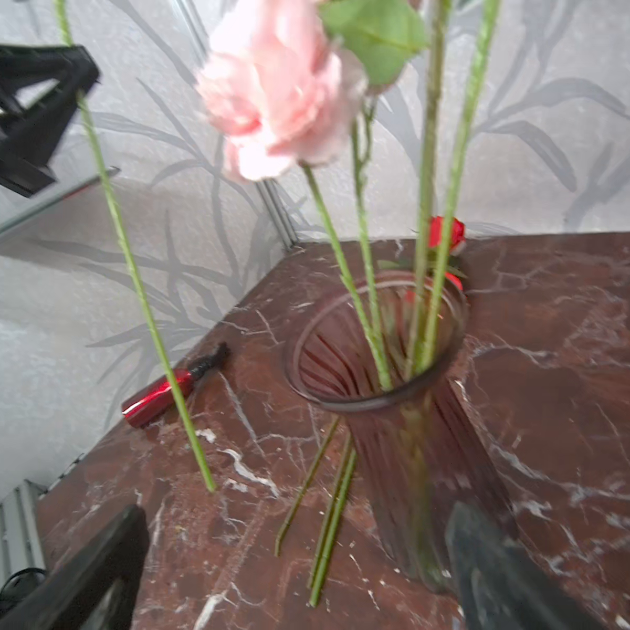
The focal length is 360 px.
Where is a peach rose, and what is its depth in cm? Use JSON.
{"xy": [280, 84], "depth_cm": 14.1}
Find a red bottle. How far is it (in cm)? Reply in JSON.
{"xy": [140, 410], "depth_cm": 57.8}
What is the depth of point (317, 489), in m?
0.375
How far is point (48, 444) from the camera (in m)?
0.656
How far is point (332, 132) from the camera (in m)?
0.154
